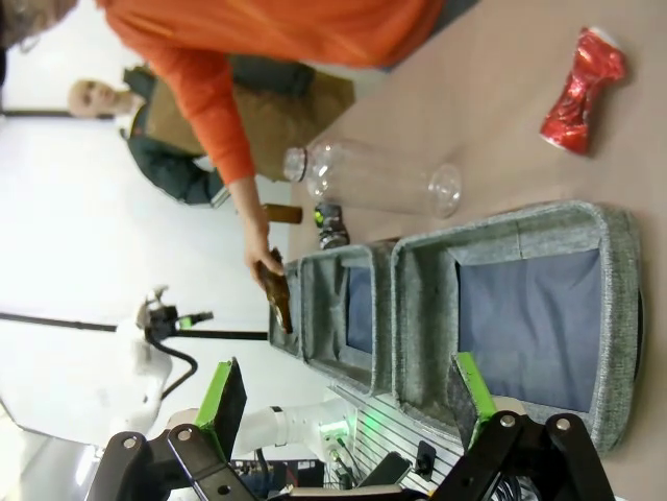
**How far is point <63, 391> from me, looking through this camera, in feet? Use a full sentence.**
The estimated depth of point <63, 391> from the camera is 4.5 feet.

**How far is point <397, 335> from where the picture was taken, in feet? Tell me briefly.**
The picture puts point <397, 335> at a depth of 1.5 feet.

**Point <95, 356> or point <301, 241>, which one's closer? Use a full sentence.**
In this photo, of point <301, 241> and point <95, 356>, the one closer to the camera is point <301, 241>.

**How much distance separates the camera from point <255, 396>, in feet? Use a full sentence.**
Relative to the camera, point <255, 396> sits at a depth of 5.2 feet.

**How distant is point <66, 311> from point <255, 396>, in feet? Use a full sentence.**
In the real scene, point <255, 396> and point <66, 311> are separated by 3.0 feet, point to point.

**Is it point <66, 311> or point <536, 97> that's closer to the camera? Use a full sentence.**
When point <66, 311> and point <536, 97> are compared by distance to the camera, the closer is point <536, 97>.

